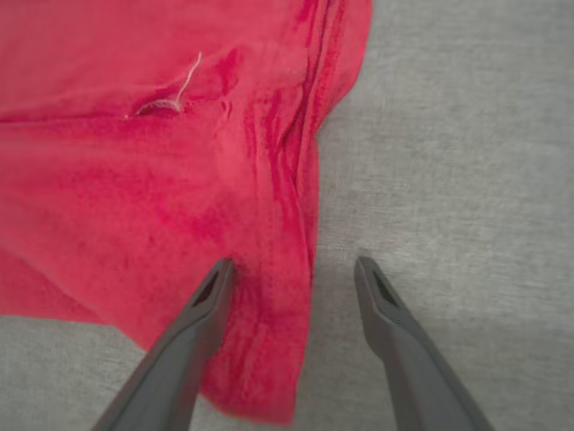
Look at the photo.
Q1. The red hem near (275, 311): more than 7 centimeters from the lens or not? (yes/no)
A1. yes

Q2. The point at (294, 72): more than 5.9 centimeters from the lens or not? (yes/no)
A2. yes

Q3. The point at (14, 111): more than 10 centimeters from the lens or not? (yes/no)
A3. yes

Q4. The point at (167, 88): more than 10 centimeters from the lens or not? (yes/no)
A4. yes

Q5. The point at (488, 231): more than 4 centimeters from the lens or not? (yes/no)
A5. yes

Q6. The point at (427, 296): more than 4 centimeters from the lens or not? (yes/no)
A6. yes

